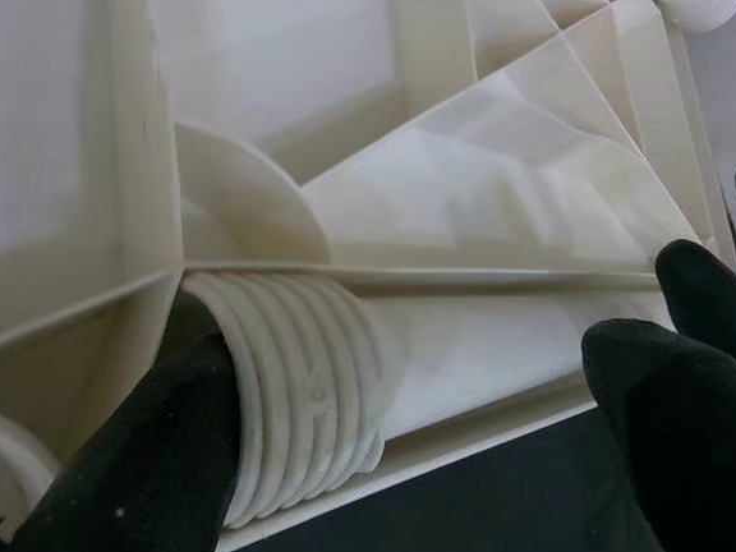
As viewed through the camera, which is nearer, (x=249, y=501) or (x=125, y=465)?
(x=125, y=465)

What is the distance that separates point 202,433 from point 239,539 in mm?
28

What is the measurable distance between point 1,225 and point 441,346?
85 millimetres

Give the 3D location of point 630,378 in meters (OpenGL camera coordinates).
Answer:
(0.040, -0.016, -0.078)

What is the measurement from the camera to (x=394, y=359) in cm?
9.0

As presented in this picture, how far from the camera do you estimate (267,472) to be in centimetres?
7.9

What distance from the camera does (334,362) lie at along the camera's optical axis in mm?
82

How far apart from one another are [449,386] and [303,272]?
0.037 meters

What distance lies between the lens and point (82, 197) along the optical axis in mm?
108

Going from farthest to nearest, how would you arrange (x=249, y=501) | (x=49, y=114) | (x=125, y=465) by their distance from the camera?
1. (x=49, y=114)
2. (x=249, y=501)
3. (x=125, y=465)

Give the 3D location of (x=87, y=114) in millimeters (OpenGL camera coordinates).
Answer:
(-58, 34, -111)

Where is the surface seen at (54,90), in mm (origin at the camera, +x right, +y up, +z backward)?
(-63, 38, -109)

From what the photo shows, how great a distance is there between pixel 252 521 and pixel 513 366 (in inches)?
2.52

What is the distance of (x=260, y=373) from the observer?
0.253 feet

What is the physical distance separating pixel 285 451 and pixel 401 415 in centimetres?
2.8

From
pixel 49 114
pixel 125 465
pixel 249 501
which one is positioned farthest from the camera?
pixel 49 114

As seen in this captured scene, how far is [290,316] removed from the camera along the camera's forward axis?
3.29 inches

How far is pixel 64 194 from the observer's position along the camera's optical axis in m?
0.106

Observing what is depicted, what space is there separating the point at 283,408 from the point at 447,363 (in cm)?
3.9

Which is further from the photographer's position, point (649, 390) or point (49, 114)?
point (49, 114)

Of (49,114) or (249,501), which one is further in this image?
(49,114)

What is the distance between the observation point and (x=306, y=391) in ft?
0.260

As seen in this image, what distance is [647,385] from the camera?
0.074m
